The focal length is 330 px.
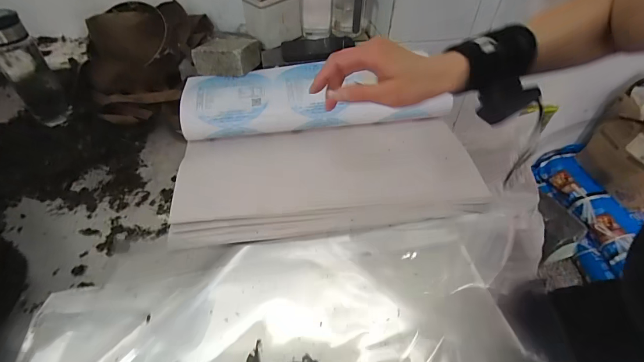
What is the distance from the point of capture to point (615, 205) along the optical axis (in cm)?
119.8

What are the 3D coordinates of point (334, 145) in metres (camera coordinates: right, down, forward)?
(0.023, -0.063, 0.589)

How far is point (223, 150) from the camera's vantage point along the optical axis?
22.99 inches

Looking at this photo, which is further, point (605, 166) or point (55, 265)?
point (605, 166)

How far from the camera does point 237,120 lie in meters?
0.576

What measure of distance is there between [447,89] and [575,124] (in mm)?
1264

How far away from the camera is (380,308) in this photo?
378 millimetres

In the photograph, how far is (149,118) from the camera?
624 mm

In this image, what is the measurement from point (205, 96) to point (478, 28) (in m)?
0.635

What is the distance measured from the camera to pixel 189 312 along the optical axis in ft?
1.183

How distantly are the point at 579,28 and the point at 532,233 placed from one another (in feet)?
2.096

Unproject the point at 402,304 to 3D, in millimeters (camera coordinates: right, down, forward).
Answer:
(93, 141, 378)

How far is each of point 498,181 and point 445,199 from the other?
1.277ft

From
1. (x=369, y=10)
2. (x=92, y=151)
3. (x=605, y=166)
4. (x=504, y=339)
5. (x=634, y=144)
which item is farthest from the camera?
(x=605, y=166)

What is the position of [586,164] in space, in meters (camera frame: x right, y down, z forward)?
(1.089, -0.066, 1.356)

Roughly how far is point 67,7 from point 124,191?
23.06 inches

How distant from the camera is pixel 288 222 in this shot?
0.478 metres

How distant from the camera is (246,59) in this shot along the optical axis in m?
0.638

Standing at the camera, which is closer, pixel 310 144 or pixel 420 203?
pixel 420 203

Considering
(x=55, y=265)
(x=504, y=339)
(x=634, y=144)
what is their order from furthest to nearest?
(x=634, y=144) → (x=55, y=265) → (x=504, y=339)

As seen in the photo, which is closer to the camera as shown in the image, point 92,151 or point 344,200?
point 344,200

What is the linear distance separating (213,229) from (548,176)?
142.9 cm

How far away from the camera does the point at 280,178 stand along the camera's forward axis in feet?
1.748
